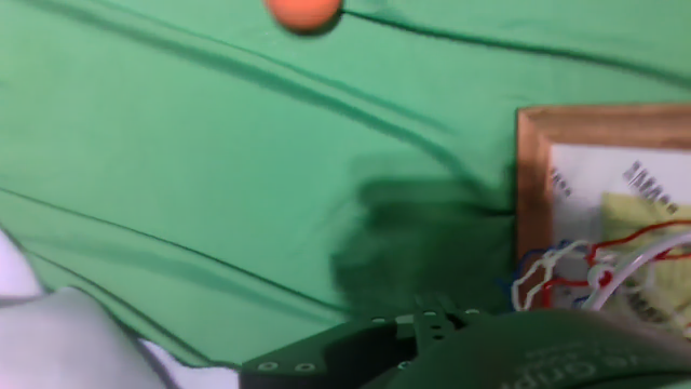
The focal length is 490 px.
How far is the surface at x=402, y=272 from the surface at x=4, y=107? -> Around 33.9 centimeters, point to point.
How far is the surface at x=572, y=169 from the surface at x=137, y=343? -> Around 37.2 centimeters, point to point.
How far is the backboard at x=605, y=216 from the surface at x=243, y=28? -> Around 30.2 centimeters, point to point.
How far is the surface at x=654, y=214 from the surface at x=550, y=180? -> Around 8.6 centimeters, point to point.
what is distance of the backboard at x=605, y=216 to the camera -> Its depth is about 35.1 centimeters.
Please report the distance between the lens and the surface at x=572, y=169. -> Roughly 37.1 centimeters from the viewpoint.
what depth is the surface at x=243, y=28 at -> I'd estimate 37.6 centimeters.
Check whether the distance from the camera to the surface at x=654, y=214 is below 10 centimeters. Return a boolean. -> false
